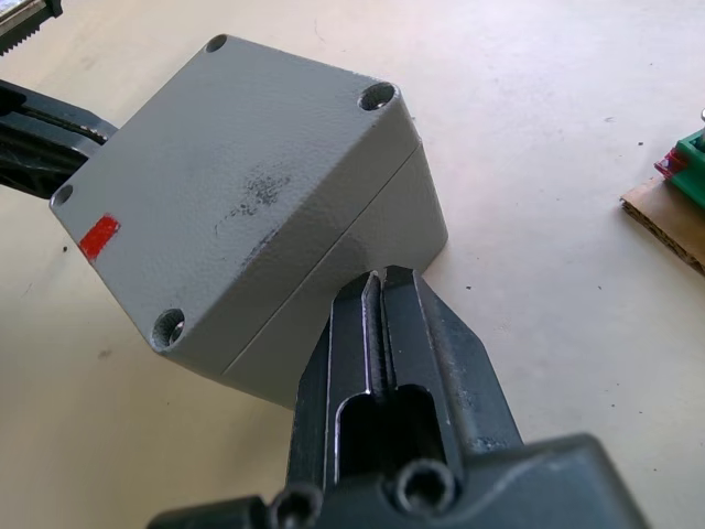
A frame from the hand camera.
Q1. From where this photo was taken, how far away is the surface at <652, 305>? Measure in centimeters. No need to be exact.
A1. 11

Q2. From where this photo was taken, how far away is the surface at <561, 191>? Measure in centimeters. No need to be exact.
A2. 13

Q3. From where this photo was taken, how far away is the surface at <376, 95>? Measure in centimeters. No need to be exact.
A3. 9

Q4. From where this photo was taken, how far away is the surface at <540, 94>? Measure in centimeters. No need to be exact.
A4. 15

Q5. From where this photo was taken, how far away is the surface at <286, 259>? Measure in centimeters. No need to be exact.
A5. 9

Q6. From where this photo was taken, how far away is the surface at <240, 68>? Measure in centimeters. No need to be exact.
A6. 11

